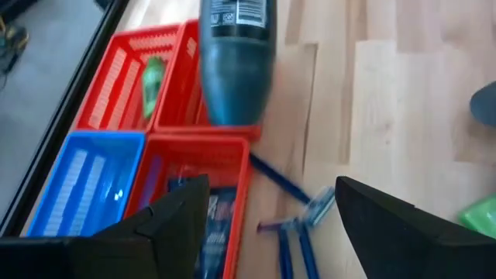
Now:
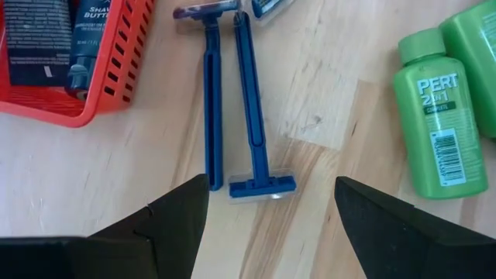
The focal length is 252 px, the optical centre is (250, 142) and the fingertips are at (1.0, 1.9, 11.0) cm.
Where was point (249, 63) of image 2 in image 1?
[310, 260]
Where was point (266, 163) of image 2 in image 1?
out of view
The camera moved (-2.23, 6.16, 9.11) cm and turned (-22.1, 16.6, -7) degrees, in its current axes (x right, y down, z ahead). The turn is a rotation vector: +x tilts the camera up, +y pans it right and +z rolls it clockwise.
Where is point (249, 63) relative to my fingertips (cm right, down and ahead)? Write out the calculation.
In image 1: (310, 260)
Lens distortion: small
Without the rotation = (310, 260) rotated by (22.1, -16.6, 7) degrees = (226, 155)
Disparity in y = 155 - 63 = 92 px
Pixels from centre = 155 - 142 = 13 px
Depth = (focal length * move down - pixels from centre * move ahead) / disparity = (252 * 6.16 - 13 * 9.11) / 92 = (1552.32 - 118.43) / 92 = 1433.89 / 92 = 15.6 cm
Right of the camera = (x - centre x) * depth / focal length = (249 - 250) * 15.6 / 252 = -0.1 cm
Down from the camera = (y - centre y) * depth / focal length = (63 - 142) * 15.6 / 252 = -4.9 cm
Offset = (right, down, depth) - fingertips = (-0.1, -4.9, 15.6) - (1.0, 1.9, 11.0) = (-1.1, -6.8, 4.6) cm
Would the fingertips close on that exact spot? no
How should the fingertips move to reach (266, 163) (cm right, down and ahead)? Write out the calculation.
In image 1: out of view, so can't triangulate
Depth by eye ≈ 14.8 cm
Right of the camera = (x - centre x) * depth / focal length = (266 - 250) * 14.8 / 252 = 0.9 cm
Down from the camera = (y - centre y) * depth / focal length = (163 - 142) * 14.8 / 252 = 1.2 cm
Offset = (right, down, depth) - fingertips = (0.9, 1.2, 14.8) - (1.0, 1.9, 11.0) = (-0.1, -0.7, 3.8) cm
Would the fingertips close on that exact spot? no
